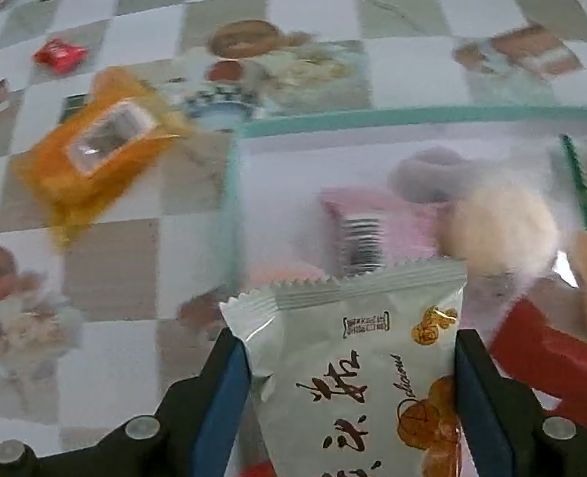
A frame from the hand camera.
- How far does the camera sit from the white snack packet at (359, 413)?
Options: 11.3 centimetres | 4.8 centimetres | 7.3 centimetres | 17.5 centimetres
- 11.3 centimetres
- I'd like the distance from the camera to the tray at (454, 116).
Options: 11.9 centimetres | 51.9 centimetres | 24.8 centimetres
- 24.8 centimetres
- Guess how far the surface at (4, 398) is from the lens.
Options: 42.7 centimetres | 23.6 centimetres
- 23.6 centimetres
